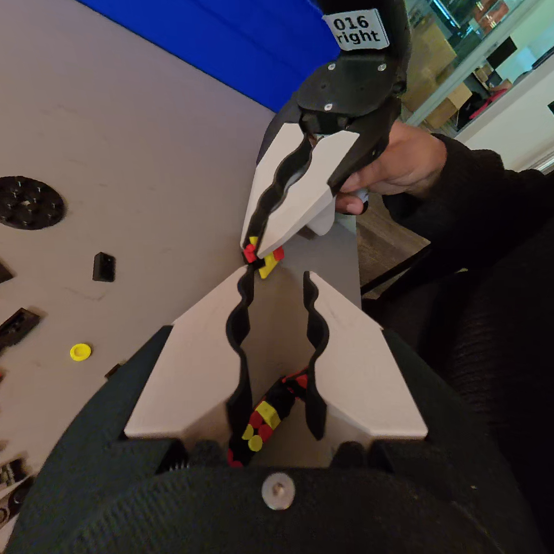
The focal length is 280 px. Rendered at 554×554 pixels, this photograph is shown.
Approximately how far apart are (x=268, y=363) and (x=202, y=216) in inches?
4.67

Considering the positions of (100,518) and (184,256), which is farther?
(184,256)

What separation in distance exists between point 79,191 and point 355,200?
0.661ft

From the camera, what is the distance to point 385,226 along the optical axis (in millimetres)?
2044

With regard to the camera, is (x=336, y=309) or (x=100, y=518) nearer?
(x=100, y=518)

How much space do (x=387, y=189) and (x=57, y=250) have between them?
0.267 metres

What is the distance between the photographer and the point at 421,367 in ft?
0.253

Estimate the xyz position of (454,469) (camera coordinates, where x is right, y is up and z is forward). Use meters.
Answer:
(0.036, -0.039, 0.053)

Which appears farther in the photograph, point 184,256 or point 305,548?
point 184,256

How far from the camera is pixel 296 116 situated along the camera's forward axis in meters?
0.221

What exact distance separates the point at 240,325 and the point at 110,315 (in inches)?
3.64

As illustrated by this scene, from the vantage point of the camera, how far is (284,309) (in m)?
0.215

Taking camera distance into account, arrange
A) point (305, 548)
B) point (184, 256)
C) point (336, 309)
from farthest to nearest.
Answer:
point (184, 256), point (336, 309), point (305, 548)

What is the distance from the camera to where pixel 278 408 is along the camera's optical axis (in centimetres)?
16.0

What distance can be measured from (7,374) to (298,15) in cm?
34.3

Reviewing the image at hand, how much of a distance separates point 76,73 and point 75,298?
178 mm

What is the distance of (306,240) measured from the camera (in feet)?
0.892

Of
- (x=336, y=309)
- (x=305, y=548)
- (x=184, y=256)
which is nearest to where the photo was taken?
(x=305, y=548)

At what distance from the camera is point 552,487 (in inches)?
4.83

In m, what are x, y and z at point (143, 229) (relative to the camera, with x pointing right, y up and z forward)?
(-0.085, 0.029, 0.185)

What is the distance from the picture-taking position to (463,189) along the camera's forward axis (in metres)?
0.279

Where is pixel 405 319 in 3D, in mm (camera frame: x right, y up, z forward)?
(123, -42, 263)

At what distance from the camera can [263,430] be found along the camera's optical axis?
15.1 cm
